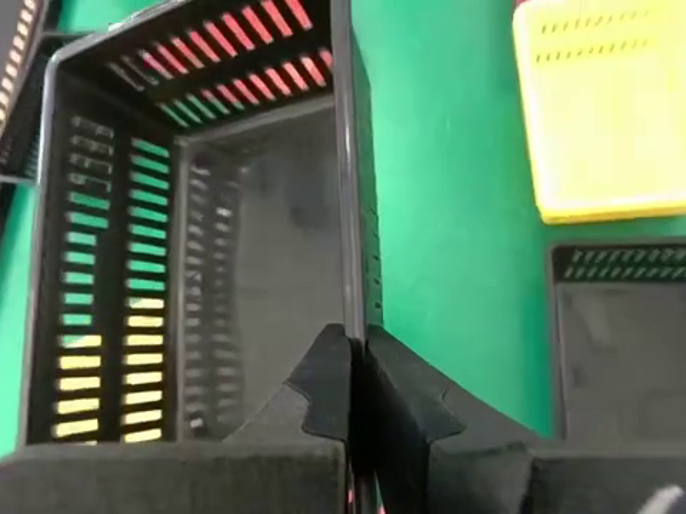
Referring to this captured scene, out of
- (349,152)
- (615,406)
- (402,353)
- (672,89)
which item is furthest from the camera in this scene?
(672,89)

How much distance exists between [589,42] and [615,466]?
391mm

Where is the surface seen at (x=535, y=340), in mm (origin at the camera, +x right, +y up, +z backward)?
(129, -57, -319)

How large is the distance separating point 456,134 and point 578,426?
0.224 meters

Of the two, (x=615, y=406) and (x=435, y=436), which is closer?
(x=435, y=436)

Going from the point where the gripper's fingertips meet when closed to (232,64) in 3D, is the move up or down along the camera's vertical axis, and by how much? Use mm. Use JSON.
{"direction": "up", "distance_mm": 91}

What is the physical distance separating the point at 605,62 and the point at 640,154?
0.260 feet

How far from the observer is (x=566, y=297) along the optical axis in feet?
1.042

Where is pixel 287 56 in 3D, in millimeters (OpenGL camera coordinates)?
(-20, 72, -165)

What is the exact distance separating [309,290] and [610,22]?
31.4 centimetres

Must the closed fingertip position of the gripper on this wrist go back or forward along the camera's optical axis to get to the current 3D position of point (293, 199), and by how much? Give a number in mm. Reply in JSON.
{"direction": "forward", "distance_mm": 69}

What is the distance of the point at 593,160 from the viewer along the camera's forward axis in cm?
33.8

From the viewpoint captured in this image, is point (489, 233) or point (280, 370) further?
point (489, 233)

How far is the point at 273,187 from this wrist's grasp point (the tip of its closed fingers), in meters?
0.093

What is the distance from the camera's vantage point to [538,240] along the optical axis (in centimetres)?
33.6

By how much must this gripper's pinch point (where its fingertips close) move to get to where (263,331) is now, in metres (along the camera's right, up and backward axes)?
(-0.034, -0.008, -0.062)

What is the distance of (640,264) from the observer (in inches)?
11.67

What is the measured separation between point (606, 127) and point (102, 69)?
33.1 cm

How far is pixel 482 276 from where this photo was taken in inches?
13.28

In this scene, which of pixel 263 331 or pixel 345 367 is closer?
pixel 345 367

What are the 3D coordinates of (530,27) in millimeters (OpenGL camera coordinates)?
(127, 156, -320)

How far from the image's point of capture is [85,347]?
0.153 m

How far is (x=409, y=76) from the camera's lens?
394 mm

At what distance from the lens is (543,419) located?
0.304 metres

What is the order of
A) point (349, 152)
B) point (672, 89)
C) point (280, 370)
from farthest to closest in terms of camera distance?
point (672, 89) → point (280, 370) → point (349, 152)

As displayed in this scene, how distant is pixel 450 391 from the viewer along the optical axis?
6.9cm

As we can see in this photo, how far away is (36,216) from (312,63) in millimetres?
109
